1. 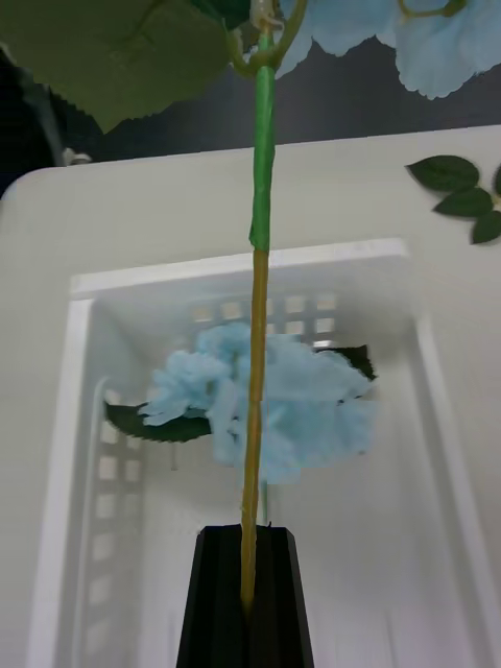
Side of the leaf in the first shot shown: right.
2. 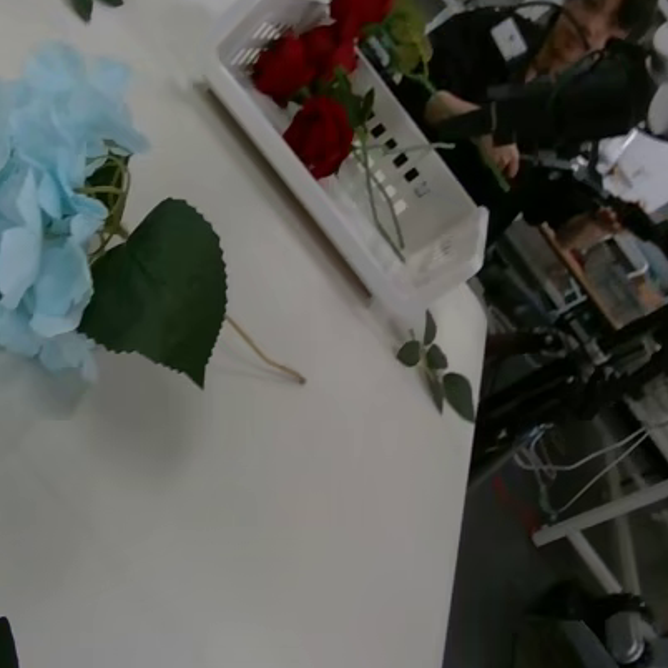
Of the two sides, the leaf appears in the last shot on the left.
